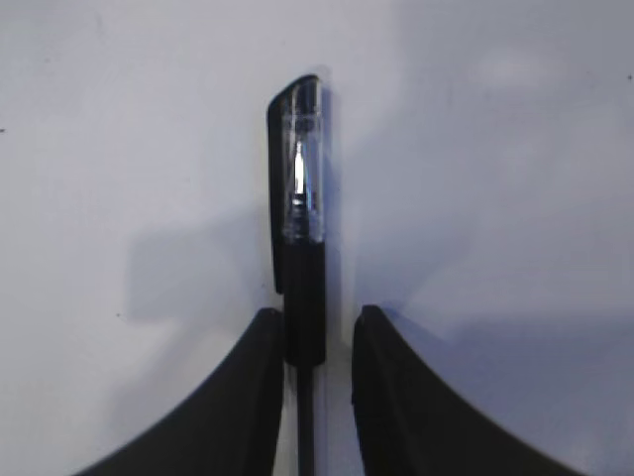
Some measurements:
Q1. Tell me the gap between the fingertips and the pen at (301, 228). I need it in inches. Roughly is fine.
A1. 1 in

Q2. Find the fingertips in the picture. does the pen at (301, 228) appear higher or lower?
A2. higher

